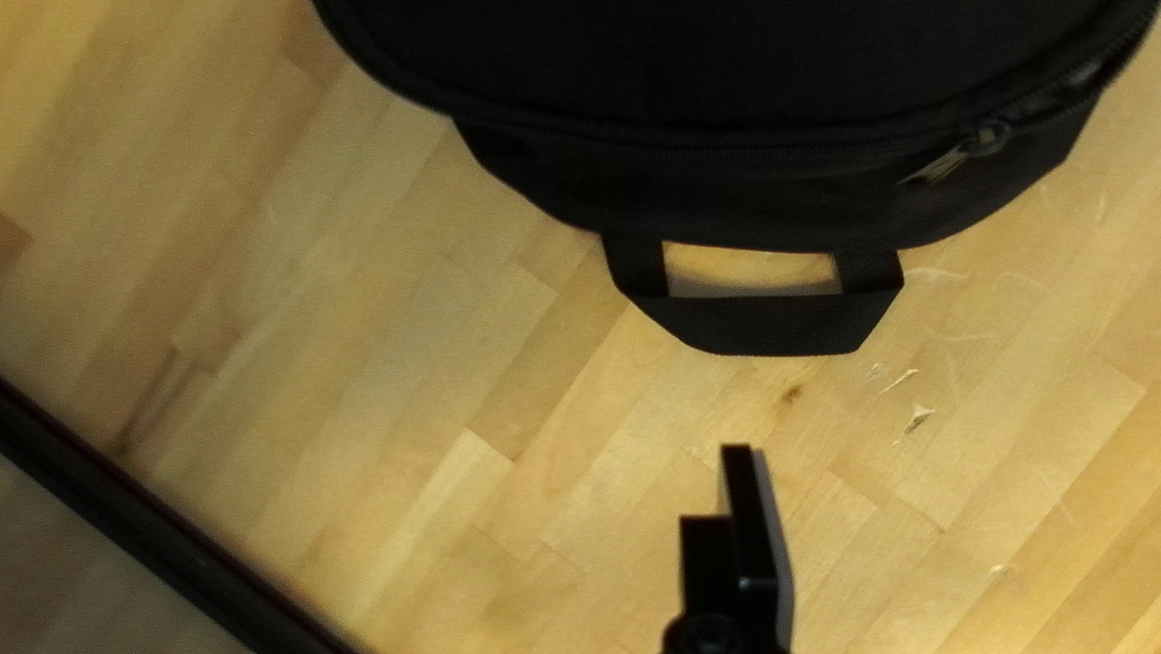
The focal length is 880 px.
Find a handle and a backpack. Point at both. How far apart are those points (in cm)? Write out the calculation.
Handle: pixel (759, 329), depth ≈ 37.4 cm
Backpack: pixel (733, 52), depth ≈ 25.2 cm
Gap in the image plane ≈ 7.0 cm
Depth gap = 37.4 - 25.2 = 12.2 cm
Distance = √(gap in the image plane² + depth gap²) = √(7.0² + 12.2²) = 14.1 cm
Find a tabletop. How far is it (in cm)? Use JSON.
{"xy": [400, 369], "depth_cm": 39.8}
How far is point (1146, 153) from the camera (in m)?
0.35
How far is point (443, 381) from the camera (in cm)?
39.6
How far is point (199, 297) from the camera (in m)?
0.41
